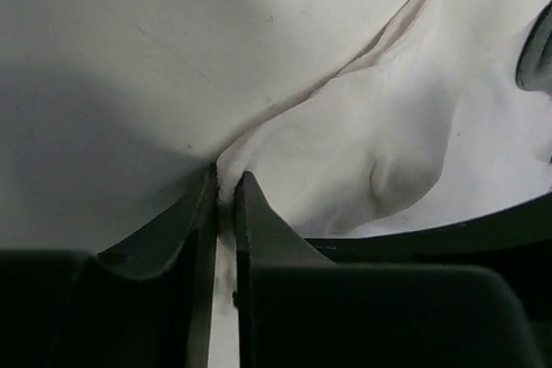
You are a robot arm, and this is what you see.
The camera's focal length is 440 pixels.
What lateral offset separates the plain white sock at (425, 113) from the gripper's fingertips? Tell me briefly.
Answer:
Roughly 9.7 cm right.
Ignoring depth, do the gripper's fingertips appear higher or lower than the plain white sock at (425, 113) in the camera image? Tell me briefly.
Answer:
In the camera image, the gripper's fingertips appear lower than the plain white sock at (425, 113).
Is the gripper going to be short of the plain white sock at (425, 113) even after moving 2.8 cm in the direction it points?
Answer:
yes
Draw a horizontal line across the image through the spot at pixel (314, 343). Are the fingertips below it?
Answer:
No.
